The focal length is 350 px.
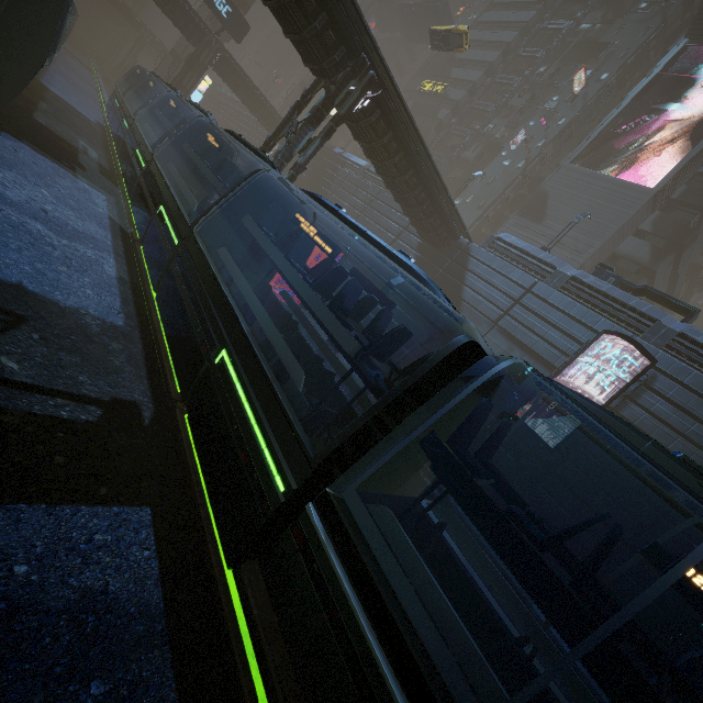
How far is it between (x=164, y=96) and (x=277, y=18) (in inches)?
350

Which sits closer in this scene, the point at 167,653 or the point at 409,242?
the point at 167,653

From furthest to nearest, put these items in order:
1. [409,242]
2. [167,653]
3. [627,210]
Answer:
[627,210], [409,242], [167,653]

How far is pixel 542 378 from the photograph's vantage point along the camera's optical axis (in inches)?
165

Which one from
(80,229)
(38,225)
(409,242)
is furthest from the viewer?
(409,242)

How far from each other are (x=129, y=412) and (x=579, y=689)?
875 centimetres

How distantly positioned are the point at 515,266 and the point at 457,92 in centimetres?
3685

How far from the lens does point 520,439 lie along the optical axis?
19.5m

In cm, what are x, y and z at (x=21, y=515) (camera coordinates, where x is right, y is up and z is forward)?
(-449, -224, 479)

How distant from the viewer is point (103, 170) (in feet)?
66.6

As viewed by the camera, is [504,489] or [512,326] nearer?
[504,489]

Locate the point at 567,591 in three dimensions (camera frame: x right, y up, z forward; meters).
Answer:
(1.85, -2.05, 3.01)

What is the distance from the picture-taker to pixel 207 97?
77.0 m

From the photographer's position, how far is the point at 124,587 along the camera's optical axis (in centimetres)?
502

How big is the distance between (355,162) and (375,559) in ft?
134

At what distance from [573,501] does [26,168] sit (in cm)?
2713

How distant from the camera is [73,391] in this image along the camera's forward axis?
6961 millimetres

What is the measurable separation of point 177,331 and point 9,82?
42.2ft

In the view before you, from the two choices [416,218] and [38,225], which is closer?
[38,225]

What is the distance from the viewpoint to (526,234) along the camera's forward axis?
35469mm

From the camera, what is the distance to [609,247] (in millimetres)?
32375

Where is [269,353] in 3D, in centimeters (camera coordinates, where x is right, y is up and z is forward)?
(-170, -3, 730)

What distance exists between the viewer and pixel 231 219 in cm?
983
